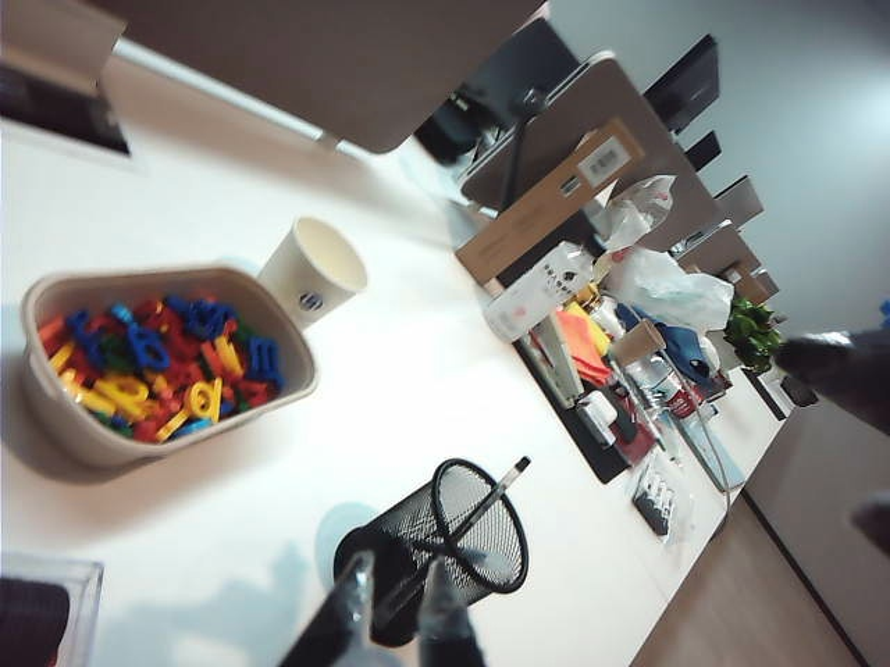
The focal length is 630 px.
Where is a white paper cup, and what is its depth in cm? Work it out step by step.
Pixel: (313, 271)
Opposite edges: (283, 239), (341, 303)
Span in the image = sqrt((341 - 283)**2 + (303 - 239)**2) = 86 px
Real span ~ 6.4 cm
Distance = focal length * real span / span in the image = 630 * 6.4 / 86 = 46.9 cm
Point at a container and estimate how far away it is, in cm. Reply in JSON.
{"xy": [63, 292], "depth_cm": 33.7}
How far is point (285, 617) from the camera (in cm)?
37.2
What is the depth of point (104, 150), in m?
0.494
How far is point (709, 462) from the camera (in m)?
1.350
